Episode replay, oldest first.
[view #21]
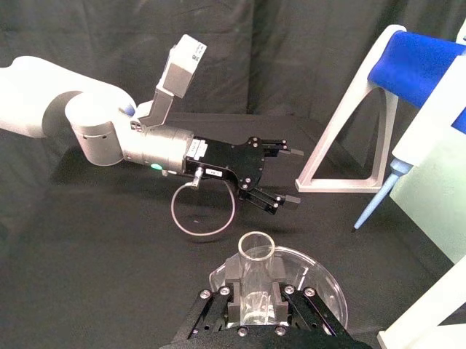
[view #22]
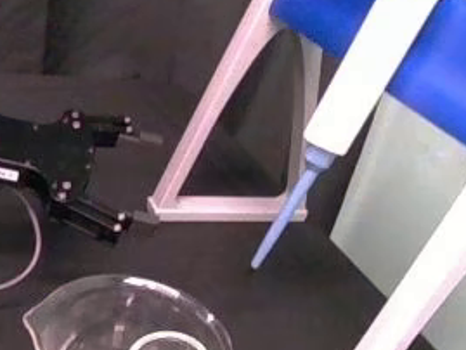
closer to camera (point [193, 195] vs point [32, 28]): Point [193, 195].
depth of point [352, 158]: 1050 mm.
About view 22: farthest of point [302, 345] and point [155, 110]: Point [155, 110].
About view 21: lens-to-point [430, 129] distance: 271 mm.
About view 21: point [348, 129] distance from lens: 850 mm.
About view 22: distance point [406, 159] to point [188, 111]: 325 mm.
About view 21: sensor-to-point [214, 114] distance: 774 mm.
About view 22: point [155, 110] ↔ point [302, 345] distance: 429 mm.
